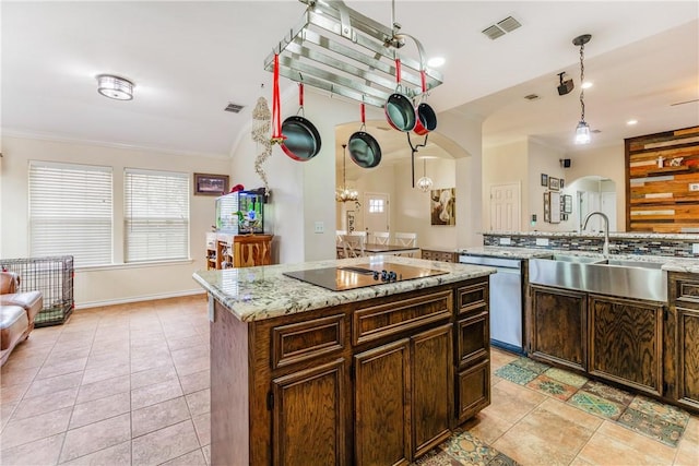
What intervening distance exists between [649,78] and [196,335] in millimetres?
5638

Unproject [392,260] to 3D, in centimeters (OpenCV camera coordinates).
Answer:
(31, 20, 229)

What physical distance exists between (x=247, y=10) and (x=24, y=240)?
174 inches

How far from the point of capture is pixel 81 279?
4.52m

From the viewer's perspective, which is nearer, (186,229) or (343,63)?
(343,63)

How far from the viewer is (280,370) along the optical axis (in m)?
1.13

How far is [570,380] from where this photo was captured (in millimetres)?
2424

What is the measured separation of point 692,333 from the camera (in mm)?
1956

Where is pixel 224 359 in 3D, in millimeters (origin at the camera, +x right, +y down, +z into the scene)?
(-528, 535, 1339)

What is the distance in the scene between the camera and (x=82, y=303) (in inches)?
179

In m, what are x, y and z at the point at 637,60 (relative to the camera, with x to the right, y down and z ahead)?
(2.70, -1.62, 2.97)

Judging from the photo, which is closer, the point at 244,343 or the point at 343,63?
the point at 244,343

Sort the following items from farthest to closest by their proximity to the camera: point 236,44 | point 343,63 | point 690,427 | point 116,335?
1. point 116,335
2. point 236,44
3. point 690,427
4. point 343,63

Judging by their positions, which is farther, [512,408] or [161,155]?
[161,155]

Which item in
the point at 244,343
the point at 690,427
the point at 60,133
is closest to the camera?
the point at 244,343

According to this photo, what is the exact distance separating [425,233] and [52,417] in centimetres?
718

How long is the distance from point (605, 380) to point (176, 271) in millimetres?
5615

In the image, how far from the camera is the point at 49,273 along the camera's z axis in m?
4.19

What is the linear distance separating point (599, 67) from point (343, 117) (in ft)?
8.28

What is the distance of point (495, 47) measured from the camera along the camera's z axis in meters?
2.51

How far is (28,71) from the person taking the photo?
2.90m

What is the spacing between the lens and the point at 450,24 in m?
2.23

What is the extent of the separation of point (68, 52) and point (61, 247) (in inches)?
119
